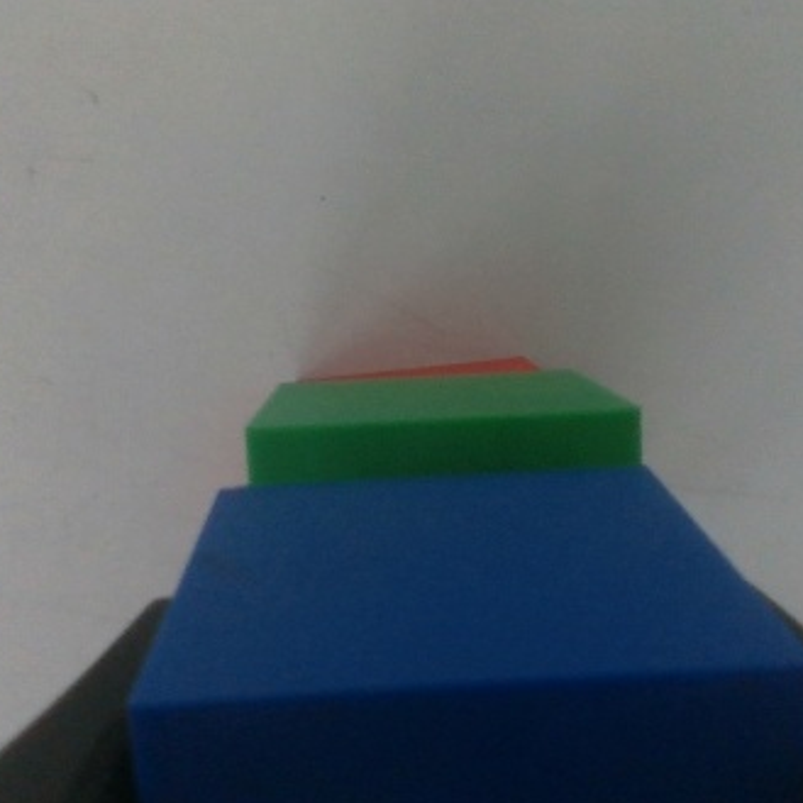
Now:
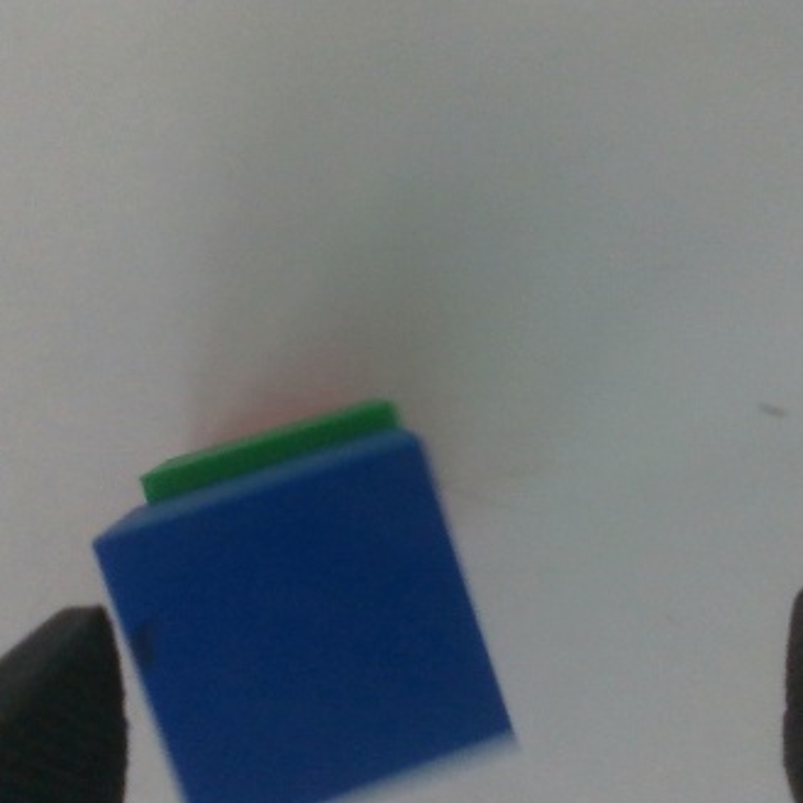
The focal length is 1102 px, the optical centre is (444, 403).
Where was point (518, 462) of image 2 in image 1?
[709, 475]
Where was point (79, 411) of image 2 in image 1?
[175, 282]
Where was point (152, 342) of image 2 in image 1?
[285, 216]
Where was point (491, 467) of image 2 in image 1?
[674, 473]
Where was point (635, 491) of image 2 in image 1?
out of view
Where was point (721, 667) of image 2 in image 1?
out of view
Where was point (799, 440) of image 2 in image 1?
out of view
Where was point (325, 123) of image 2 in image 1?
out of view
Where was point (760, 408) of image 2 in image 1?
out of view
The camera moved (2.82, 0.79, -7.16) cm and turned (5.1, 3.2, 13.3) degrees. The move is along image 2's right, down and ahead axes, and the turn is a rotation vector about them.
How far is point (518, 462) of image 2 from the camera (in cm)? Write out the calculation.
In image 1: (709, 475)
Lens distortion: small
Without the rotation = (709, 475) rotated by (-5.1, -3.2, -13.3) degrees = (668, 516)
Disparity in x = 668 - 518 = 150 px
Pixels from centre = 668 - 444 = 224 px
Depth = (focal length * move right - pixels from centre * move ahead) / disparity = (1102 * 2.82 - 224 * (-7.16)) / 150 = (3107.64 - (-1603.84)) / 150 = 4711.48 / 150 = 31.4 cm
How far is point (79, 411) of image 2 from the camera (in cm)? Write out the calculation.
In image 1: (175, 282)
Lens distortion: small
Without the rotation = (175, 282) rotated by (-5.1, -3.2, -13.3) degrees = (101, 452)
Disparity in y = 452 - 411 = 41 px
Pixels from centre = 452 - 403 = 49 px
Depth = (focal length * move down - pixels from centre * move ahead) / disparity = (1102 * 0.79 - 49 * (-7.16)) / 41 = (870.58 - (-350.84)) / 41 = 1221.42 / 41 = 29.8 cm
